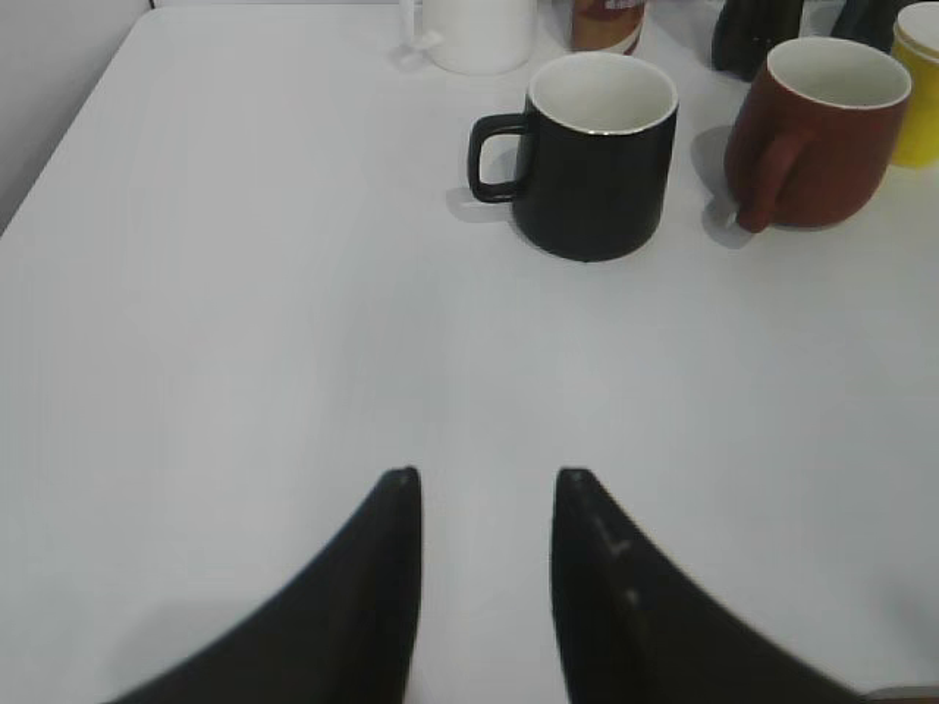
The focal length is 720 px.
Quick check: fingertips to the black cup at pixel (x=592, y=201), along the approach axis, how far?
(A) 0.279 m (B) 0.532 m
(A) 0.279 m
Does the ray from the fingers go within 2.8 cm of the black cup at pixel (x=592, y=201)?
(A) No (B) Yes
(A) No
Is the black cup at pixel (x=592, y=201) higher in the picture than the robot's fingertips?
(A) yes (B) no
(A) yes
